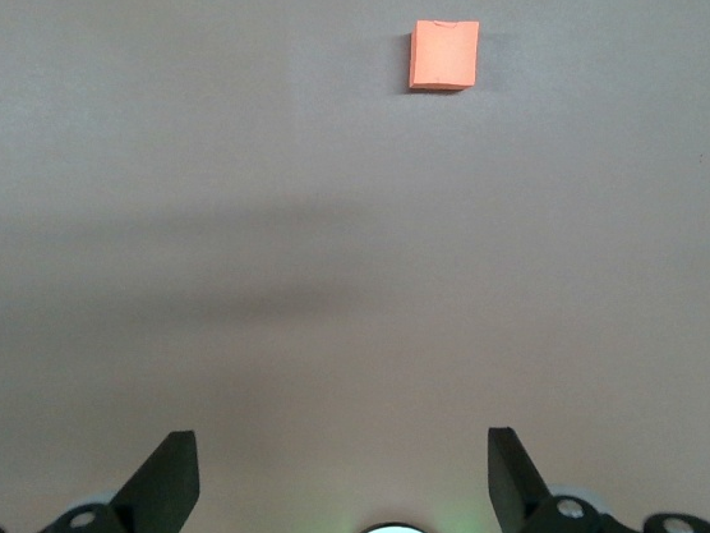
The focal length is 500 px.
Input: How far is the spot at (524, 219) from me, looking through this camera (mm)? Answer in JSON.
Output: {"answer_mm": 583}
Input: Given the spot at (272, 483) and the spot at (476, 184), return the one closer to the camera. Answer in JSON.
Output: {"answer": "spot at (476, 184)"}
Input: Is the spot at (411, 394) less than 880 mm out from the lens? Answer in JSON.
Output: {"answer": true}
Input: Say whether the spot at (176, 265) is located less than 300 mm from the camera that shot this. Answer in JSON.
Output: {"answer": false}
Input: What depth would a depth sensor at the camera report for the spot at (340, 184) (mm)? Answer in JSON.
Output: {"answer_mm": 584}
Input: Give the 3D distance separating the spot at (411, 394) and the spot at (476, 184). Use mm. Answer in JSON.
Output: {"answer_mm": 285}
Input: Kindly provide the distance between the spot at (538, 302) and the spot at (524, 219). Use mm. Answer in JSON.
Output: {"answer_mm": 108}
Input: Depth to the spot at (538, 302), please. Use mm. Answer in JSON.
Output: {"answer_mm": 610}
